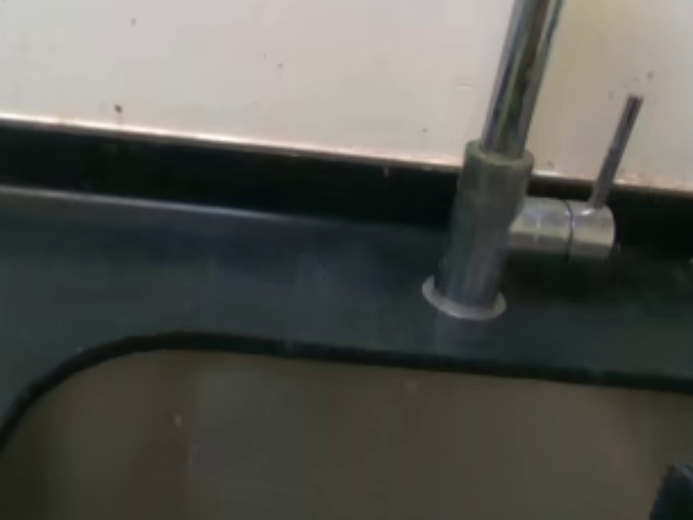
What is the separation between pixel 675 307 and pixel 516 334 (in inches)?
4.93

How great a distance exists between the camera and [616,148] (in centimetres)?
42.0

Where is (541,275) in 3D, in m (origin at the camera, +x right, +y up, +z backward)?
(0.124, -0.010, -0.488)

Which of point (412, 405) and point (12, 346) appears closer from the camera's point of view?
point (12, 346)

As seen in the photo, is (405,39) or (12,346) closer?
(12,346)

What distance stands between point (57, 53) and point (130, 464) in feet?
0.86

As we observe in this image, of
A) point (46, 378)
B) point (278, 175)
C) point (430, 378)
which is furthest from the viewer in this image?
point (278, 175)

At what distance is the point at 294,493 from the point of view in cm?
40.5

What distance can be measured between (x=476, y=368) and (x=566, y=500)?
0.10m

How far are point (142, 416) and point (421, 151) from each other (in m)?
0.26

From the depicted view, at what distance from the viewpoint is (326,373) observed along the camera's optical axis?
385mm

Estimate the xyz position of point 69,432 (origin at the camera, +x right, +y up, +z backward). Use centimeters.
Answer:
(-12.8, -8.0, -33.8)

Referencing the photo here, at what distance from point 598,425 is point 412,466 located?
0.10m

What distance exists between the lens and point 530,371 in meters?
0.40

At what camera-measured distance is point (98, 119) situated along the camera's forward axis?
481mm

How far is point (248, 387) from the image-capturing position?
382 mm

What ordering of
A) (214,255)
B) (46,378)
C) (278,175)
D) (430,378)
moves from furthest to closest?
(278,175)
(214,255)
(430,378)
(46,378)

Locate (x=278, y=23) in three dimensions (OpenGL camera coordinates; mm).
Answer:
(-43, 149, -462)

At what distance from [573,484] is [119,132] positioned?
0.34m

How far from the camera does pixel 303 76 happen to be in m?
0.48

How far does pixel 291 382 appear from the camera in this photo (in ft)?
1.26

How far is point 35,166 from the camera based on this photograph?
476mm

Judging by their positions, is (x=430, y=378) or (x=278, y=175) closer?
(x=430, y=378)
